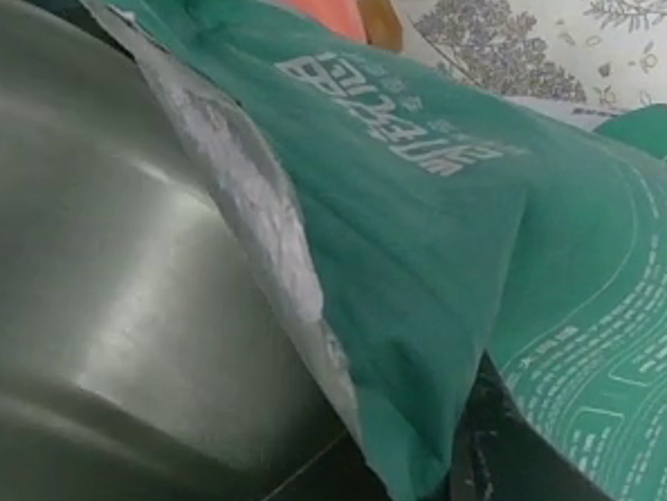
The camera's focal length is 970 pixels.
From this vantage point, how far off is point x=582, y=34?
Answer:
The camera is 468 mm from point x=582, y=34.
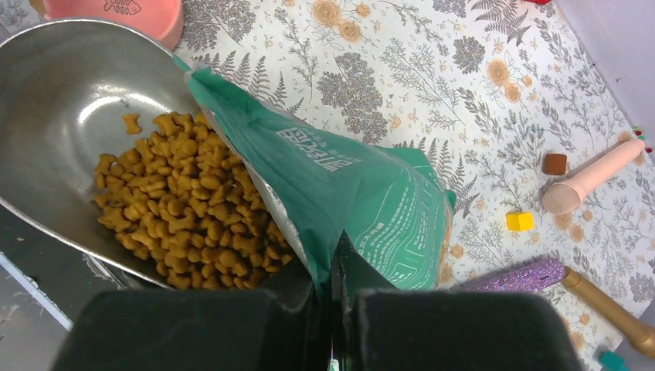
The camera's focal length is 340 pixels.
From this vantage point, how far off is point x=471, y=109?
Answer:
The camera is 515 mm from point x=471, y=109.
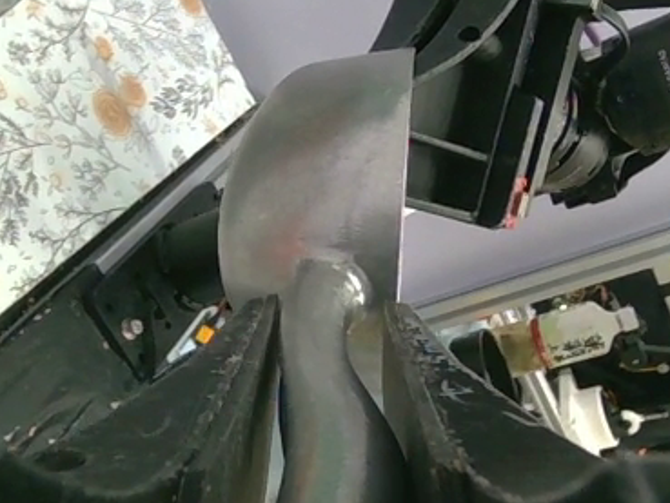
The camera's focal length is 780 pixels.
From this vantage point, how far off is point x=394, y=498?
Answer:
The camera is 95 mm from point x=394, y=498.
